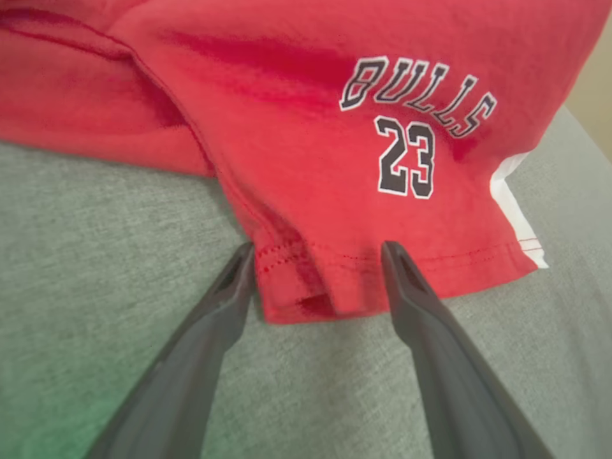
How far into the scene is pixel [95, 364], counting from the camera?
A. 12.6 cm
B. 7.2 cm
B.
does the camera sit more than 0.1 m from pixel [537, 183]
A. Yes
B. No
A.
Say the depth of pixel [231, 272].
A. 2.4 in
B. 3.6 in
B.
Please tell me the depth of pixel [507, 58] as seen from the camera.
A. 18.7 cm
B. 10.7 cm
B.
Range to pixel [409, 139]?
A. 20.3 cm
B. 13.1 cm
B.
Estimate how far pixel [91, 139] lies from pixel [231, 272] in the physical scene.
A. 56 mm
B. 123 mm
A.
